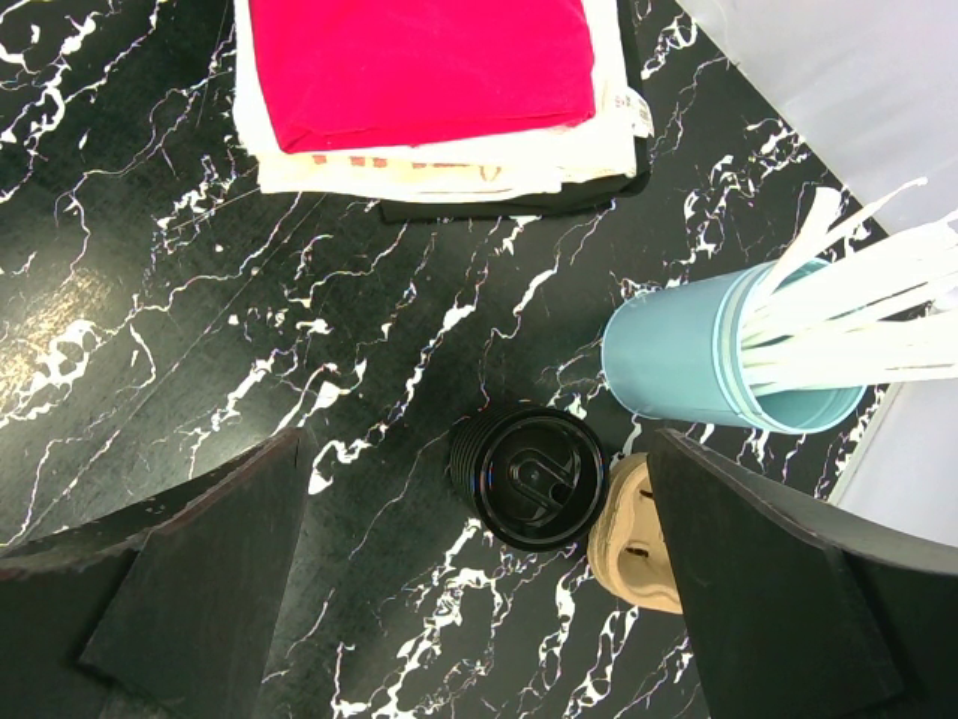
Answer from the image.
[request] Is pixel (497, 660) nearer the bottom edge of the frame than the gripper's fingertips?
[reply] yes
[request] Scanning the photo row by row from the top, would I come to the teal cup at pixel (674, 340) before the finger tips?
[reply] yes
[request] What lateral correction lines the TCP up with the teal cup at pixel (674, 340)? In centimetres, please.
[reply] 12.8 centimetres to the right
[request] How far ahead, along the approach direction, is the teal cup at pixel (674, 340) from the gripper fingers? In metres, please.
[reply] roughly 0.181 metres
